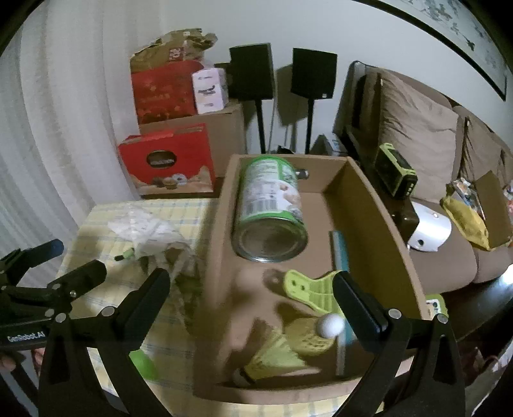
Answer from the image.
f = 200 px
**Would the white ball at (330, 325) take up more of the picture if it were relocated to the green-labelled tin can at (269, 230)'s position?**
no

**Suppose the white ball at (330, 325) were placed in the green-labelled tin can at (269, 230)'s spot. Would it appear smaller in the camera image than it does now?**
yes

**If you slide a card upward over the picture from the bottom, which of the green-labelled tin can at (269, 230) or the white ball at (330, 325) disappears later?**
the green-labelled tin can

